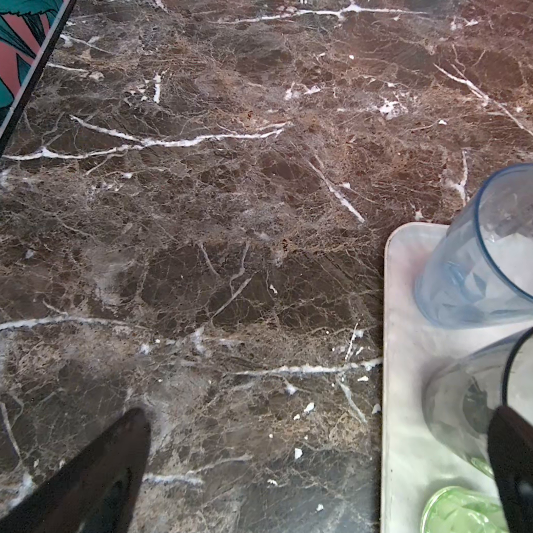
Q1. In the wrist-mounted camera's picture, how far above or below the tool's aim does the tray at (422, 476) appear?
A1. Nudge it 19.0 centimeters down.

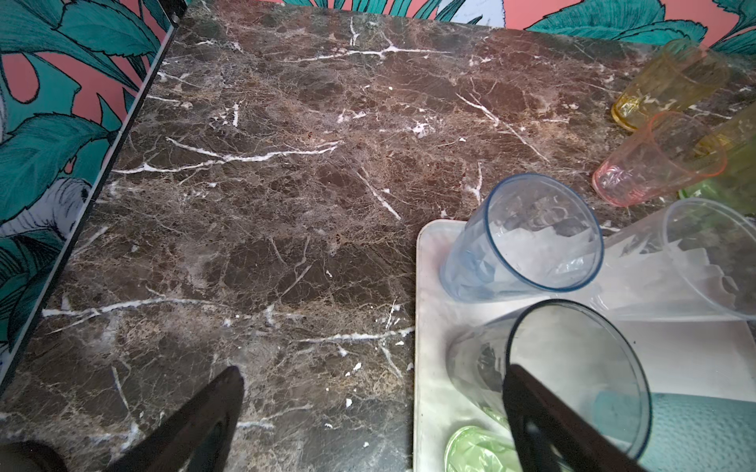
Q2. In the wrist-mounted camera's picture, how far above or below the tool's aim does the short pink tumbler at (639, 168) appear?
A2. Nudge it 0.6 centimeters up.

